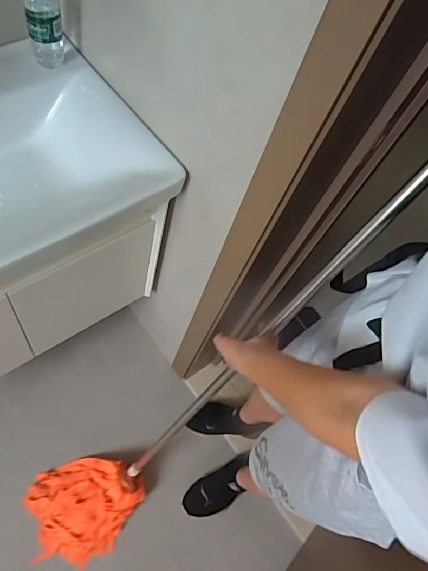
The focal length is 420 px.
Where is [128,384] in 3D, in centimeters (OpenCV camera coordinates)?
(-31.7, 36.1, 149.1)

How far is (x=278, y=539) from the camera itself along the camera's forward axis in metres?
1.248

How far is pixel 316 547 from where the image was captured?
3.842ft

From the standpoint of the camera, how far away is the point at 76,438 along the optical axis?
1.371m

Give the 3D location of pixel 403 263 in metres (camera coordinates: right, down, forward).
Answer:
(0.242, -0.027, 0.585)

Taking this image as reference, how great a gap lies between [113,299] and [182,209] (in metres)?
0.364

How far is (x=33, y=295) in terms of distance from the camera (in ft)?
3.200

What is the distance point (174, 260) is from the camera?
1.107m

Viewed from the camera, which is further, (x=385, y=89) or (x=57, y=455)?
(x=57, y=455)

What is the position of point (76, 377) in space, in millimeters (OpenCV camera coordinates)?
(-496, 328, 1435)

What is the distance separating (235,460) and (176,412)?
272 millimetres

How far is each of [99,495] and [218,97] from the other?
3.535 ft

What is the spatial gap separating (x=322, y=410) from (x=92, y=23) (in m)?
0.908

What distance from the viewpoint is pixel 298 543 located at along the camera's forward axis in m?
1.242

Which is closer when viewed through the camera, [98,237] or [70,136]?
[98,237]

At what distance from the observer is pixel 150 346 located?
60.22 inches

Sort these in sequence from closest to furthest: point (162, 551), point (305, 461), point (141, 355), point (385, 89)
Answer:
1. point (385, 89)
2. point (305, 461)
3. point (162, 551)
4. point (141, 355)

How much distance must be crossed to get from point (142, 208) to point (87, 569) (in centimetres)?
108.2

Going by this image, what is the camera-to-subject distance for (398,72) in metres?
0.572

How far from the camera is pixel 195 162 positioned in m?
0.818

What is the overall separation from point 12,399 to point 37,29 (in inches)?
42.91

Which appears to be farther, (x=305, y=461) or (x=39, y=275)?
(x=39, y=275)

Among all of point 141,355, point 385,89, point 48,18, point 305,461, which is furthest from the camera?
point 141,355
